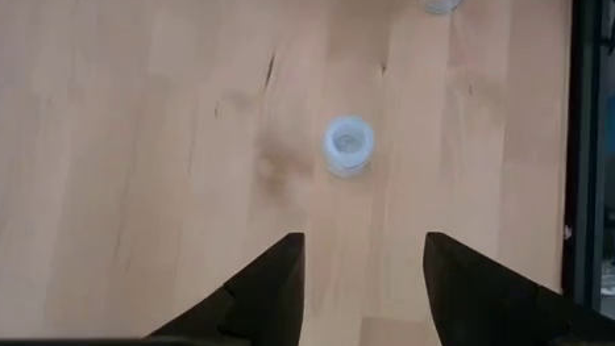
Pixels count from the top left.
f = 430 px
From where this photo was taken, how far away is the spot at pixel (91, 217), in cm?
around 32.8 centimetres
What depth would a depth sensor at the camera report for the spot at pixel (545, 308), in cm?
around 6.5 centimetres
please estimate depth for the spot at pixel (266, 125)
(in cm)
around 33.2 centimetres
